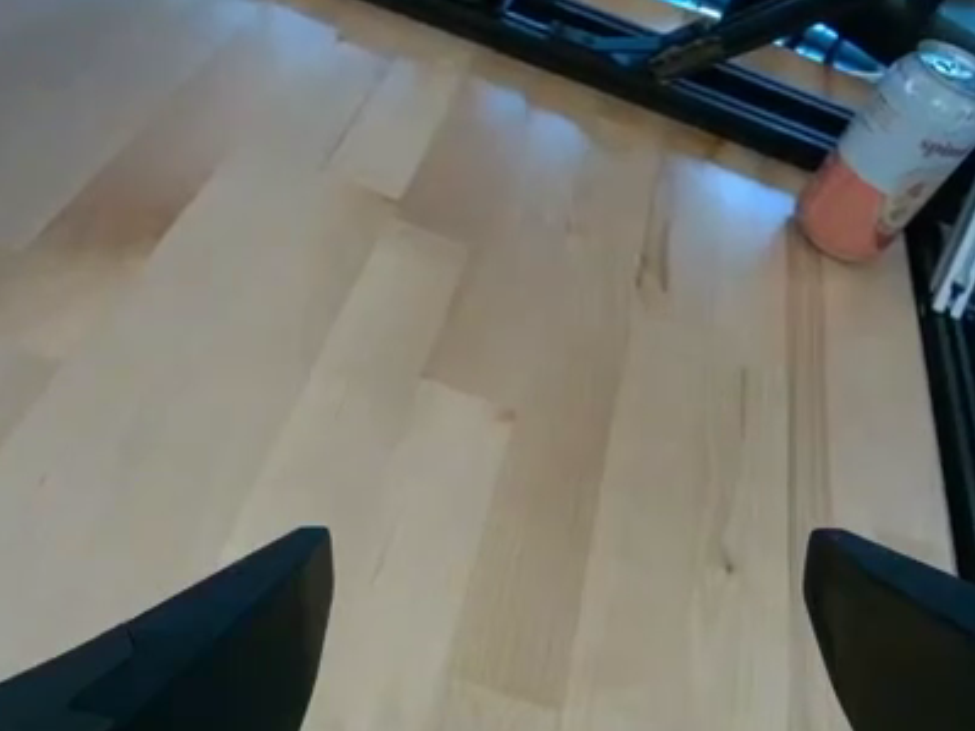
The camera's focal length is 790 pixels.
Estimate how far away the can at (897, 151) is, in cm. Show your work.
Real span ≈ 6.3 cm
Edges: (856, 118), (940, 185)
Apparent span = sqrt((940 - 856)^2 + (185 - 118)^2) = 107 px
Distance from the camera = focal length * real span / apparent span = 790 * 6.3 / 107 = 46.5 cm
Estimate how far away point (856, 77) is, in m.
0.669
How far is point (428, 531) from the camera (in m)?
0.326
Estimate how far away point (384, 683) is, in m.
0.287
